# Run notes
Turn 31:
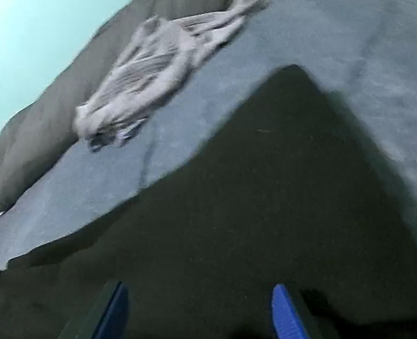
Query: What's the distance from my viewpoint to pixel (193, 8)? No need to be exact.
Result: 71 centimetres
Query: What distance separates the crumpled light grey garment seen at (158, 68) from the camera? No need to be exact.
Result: 64 centimetres
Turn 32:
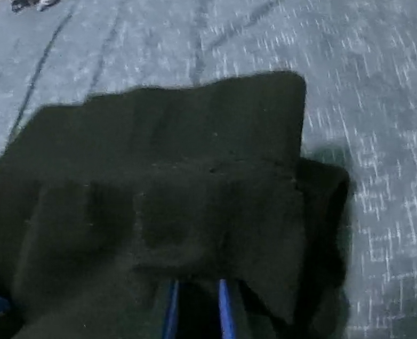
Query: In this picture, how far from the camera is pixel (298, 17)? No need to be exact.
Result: 26 centimetres
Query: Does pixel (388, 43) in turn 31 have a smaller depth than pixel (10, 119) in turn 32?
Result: Yes
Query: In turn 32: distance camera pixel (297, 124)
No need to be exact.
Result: 14 centimetres
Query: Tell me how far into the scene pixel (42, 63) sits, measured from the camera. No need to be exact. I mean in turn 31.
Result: 108 centimetres
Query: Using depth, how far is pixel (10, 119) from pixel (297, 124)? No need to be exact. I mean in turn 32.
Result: 35 centimetres
